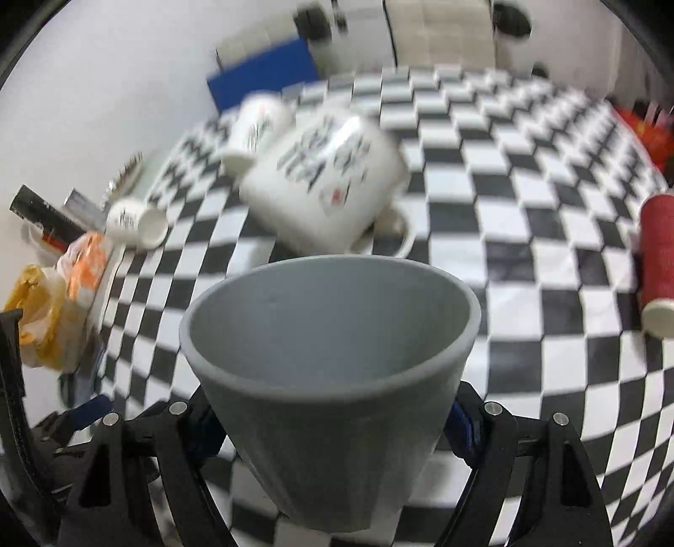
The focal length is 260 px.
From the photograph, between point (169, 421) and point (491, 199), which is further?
point (491, 199)

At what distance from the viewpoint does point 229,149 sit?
218mm

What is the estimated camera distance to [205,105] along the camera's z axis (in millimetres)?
794

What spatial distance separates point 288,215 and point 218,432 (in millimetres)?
102

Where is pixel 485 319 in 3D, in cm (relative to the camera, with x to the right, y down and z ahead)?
(9.4, 2.1, 14.4)

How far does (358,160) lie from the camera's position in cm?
12.1

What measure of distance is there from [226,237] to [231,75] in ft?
3.376

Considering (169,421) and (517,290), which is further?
(517,290)

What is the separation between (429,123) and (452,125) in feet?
0.082

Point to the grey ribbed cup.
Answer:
[333, 379]

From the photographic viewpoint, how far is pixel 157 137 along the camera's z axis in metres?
0.609

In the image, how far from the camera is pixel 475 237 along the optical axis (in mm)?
166

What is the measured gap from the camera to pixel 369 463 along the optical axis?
0.052 metres

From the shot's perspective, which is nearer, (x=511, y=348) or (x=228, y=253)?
(x=511, y=348)

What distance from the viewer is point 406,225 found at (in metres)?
0.181

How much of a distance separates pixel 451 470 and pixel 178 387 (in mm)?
214

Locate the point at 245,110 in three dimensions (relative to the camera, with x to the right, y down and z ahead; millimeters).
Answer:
(-94, -183, 214)

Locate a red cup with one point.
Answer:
(657, 261)

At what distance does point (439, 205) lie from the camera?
0.182m
